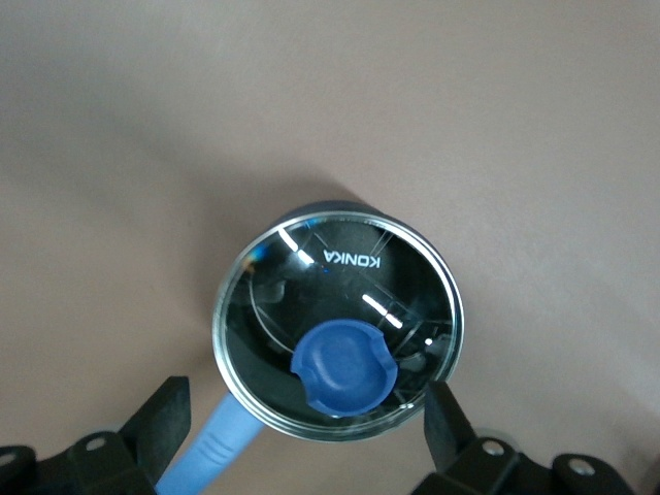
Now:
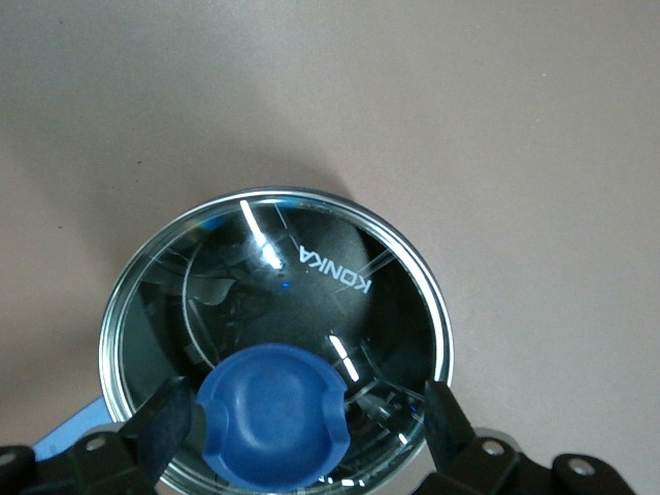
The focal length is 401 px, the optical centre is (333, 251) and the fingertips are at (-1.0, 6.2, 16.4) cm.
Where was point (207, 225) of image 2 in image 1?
[257, 258]
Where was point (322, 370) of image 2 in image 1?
[364, 328]
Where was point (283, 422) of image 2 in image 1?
[351, 368]
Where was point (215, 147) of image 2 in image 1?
[239, 194]
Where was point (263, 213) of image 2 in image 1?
[292, 235]
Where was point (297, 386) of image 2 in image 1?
[352, 343]
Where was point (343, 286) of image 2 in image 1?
[362, 267]
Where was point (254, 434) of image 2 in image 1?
[335, 381]
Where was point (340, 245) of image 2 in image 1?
[351, 240]
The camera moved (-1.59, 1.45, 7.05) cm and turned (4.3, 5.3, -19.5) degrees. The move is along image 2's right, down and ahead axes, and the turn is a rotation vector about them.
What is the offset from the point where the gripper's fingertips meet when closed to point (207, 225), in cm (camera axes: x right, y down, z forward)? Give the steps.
In image 1: (257, 258)
Lens distortion: small
With the camera's turn undone = (257, 258) rotated by (-4.3, -5.3, 19.5) degrees = (215, 255)
Shift in y = 255 - 225 = 30 px
Pixels from centre = 255 - 251 = 4 px
Depth = (focal length * move down - pixels from centre * move ahead) / shift = (401 * 1.45 - 4 * 7.05) / 30 = (581.45 - 28.2) / 30 = 553.25 / 30 = 18.4 cm
Right of the camera = (x - centre x) * depth / focal length = (207 - 333) * 18.4 / 401 = -5.8 cm
Down from the camera = (y - centre y) * depth / focal length = (225 - 251) * 18.4 / 401 = -1.2 cm
From the fingertips = (right, down, depth) - fingertips = (-5.8, -1.2, 18.4) - (-1.0, 6.2, 16.4) = (-4.8, -7.4, 2.0) cm
Would closing now pinch that exact spot? no
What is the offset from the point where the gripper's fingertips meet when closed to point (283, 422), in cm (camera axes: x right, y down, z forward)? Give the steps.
In image 1: (351, 368)
Lens distortion: small
With the camera's turn undone = (351, 368) rotated by (-4.3, -5.3, 19.5) degrees = (268, 394)
Shift in y = 394 - 422 = -28 px
Pixels from centre = 394 - 251 = 143 px
Depth = (focal length * move down - pixels from centre * move ahead) / shift = (401 * 1.45 - 143 * 7.05) / (-28) = (581.45 - 1008.15) / (-28) = -426.7 / (-28) = 15.2 cm
Right of the camera = (x - centre x) * depth / focal length = (283 - 333) * 15.2 / 401 = -1.9 cm
Down from the camera = (y - centre y) * depth / focal length = (422 - 251) * 15.2 / 401 = 6.5 cm
From the fingertips = (right, down, depth) - fingertips = (-1.9, 6.5, 15.2) - (-1.0, 6.2, 16.4) = (-0.9, 0.3, -1.2) cm
Would closing now pinch that exact spot? yes
